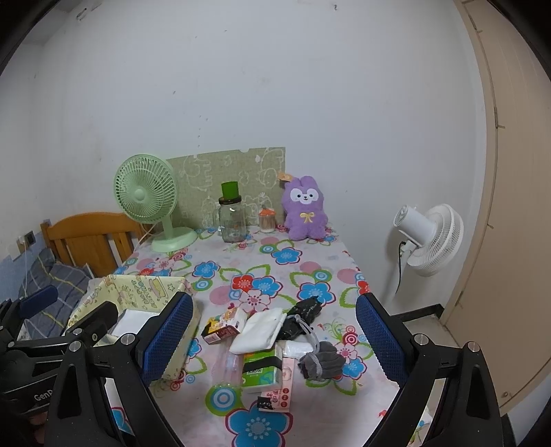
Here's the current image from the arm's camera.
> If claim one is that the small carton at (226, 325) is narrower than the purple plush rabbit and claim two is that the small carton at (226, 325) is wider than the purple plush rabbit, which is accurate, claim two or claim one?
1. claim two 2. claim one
2
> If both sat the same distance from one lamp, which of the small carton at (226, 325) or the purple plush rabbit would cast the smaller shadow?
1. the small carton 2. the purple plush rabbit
1
